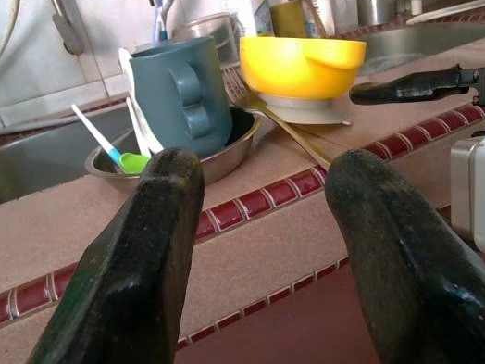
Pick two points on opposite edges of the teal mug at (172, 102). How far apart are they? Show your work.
Physical span ≈ 6.9 cm
Opposite edges: (140, 109), (224, 91)
Span in the image = sqrt((224 - 140)^2 + (109 - 91)^2) = 86 px
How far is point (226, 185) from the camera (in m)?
0.266
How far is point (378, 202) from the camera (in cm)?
7.5
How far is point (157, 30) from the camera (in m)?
0.668
